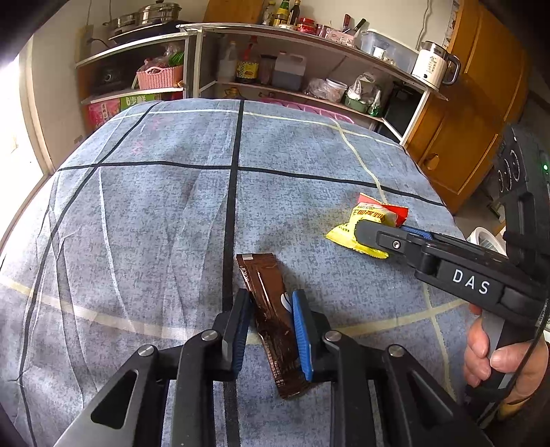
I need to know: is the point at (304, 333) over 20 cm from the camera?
No.
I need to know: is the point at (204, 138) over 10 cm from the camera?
Yes.
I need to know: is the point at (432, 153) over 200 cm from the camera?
No.
